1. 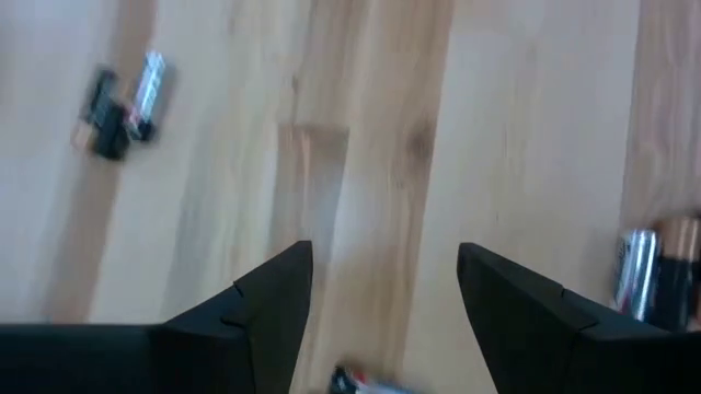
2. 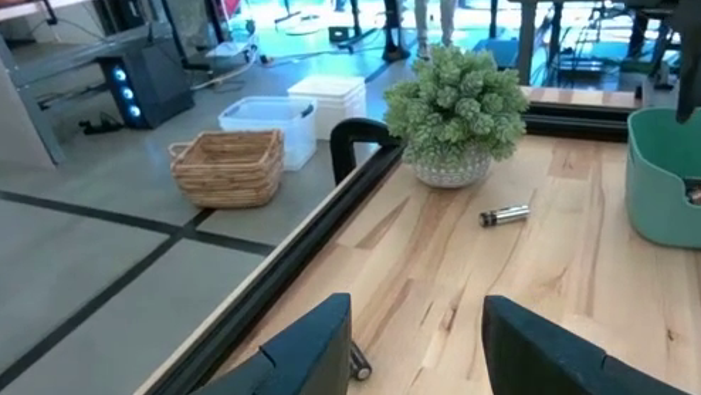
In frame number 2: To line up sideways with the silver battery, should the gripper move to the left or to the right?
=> right
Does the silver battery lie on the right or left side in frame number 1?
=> right
